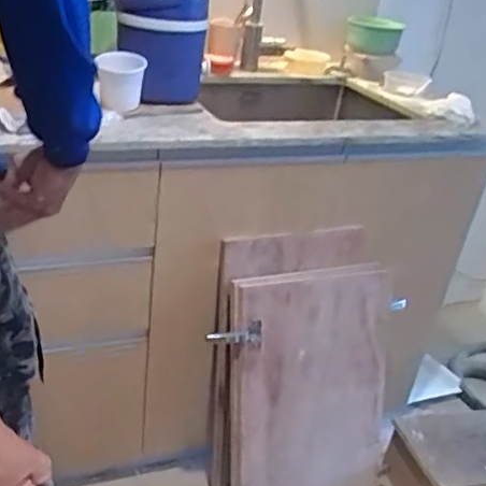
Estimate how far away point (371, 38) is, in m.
1.54
